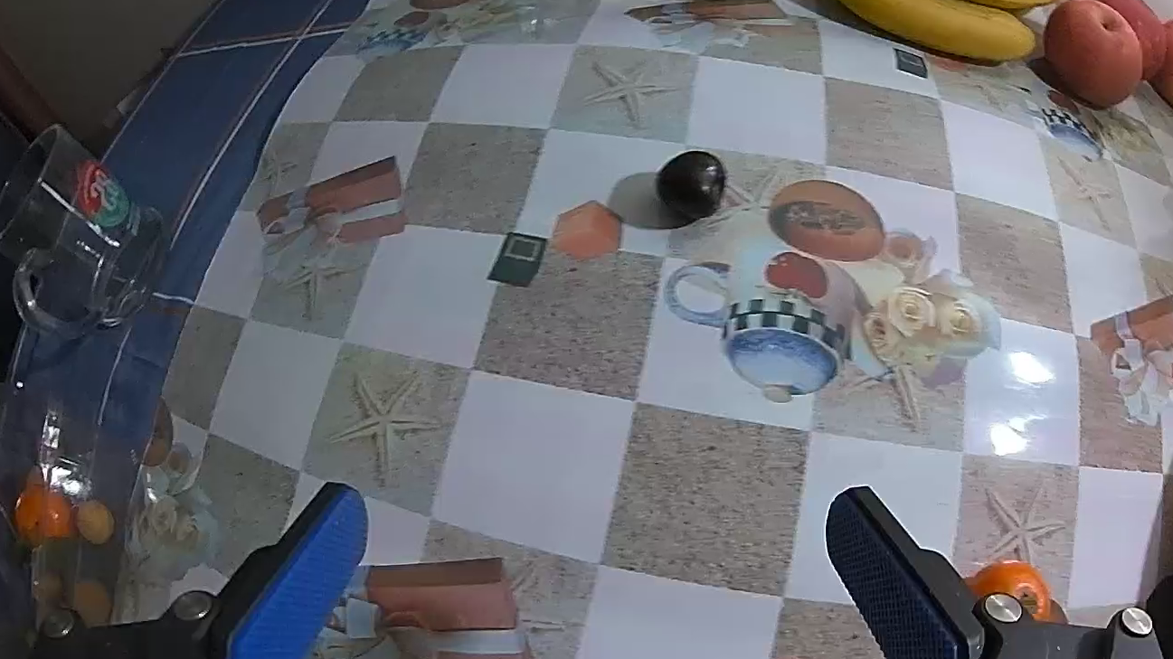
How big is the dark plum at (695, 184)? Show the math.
Real size ≈ 3.1 cm
Endpoints: (657, 199), (726, 173)
Apparent size = √((726 - 657)² + (199 - 173)²) = 74 px
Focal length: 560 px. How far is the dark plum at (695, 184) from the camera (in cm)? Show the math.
Depth = focal length · real size / apparent size = 560 · 3.1 / 74 = 23.5 cm
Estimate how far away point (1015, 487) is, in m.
0.170
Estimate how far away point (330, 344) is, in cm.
23.5
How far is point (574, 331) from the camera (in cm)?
22.2
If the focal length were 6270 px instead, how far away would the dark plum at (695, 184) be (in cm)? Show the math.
Depth = focal length · real size / apparent size = 6270 · 3.1 / 74 = 262.7 cm
